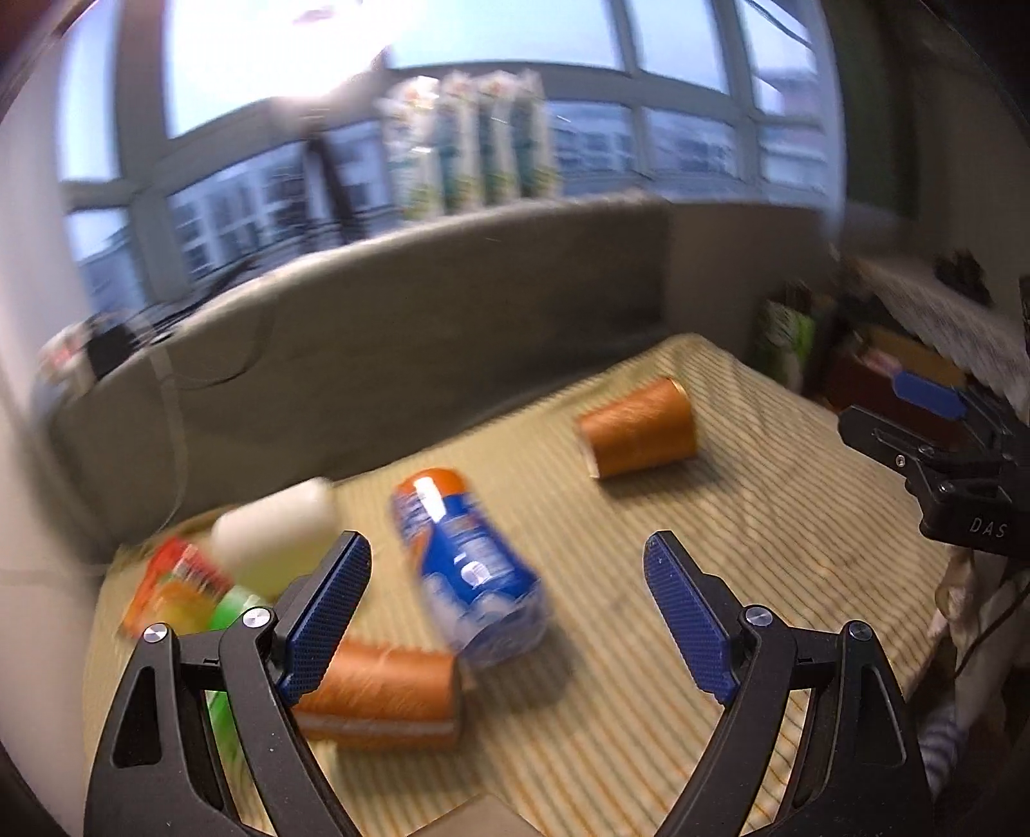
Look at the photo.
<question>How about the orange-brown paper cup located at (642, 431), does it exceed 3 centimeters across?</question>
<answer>Yes</answer>
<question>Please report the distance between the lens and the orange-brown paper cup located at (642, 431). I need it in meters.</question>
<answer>0.28 meters or so.</answer>
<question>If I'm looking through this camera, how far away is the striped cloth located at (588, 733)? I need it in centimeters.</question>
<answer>About 16 centimeters from the camera.</answer>
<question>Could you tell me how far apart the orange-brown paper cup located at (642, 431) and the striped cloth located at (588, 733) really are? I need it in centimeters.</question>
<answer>I'd say 21 centimeters.</answer>
